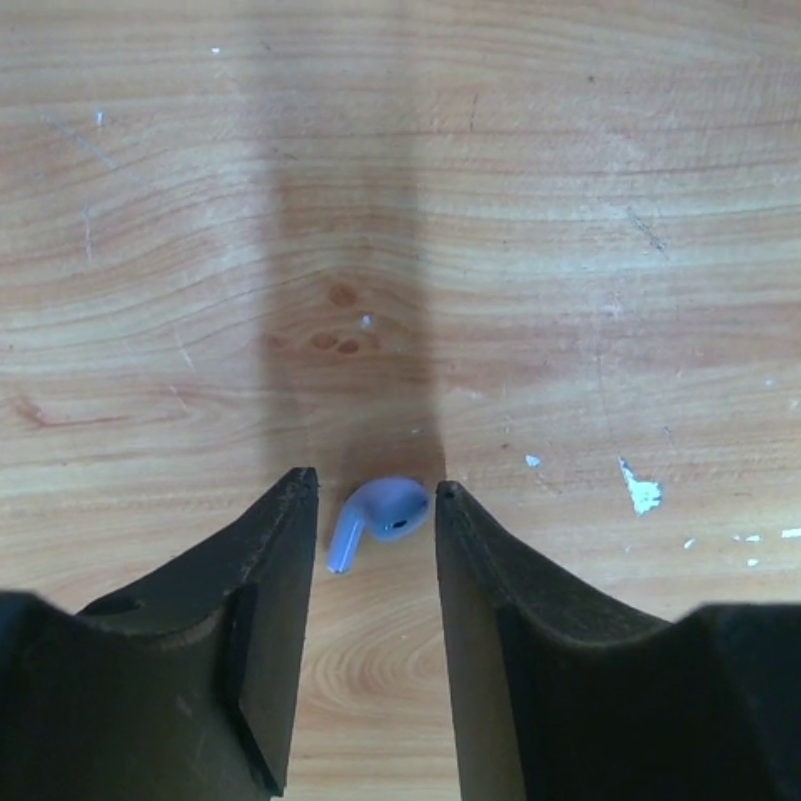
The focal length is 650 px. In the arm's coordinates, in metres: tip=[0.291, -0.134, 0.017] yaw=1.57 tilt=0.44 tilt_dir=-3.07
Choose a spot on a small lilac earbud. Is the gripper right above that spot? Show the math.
Small lilac earbud: at (391, 504)
Going straight down, the gripper lands at: (371, 476)
Offset right in the picture ≈ 0.005 m
Offset up in the picture ≈ -0.006 m
Picture right, in the arm's axes = (cos(yaw), sin(yaw)) = (cos(1.57), sin(1.57)) = (0.001, 1.000)
Picture up, in the arm's axes = (-sin(yaw), cos(yaw)) = (-1.000, 0.001)
Move = offset right × picture right + offset up × picture up = 0.005 × (0.001, 1.000) + (-0.006) × (-1.000, 0.001) = (0.006, 0.005) m
Goal = tip + move = (0.291, -0.134) + (0.006, 0.005) = (0.297, -0.129) m
Length of the move = √(0.006² + 0.005²) = 0.008 m
Lined up (within 0.02 m)? 0.008 < 0.02, so yes
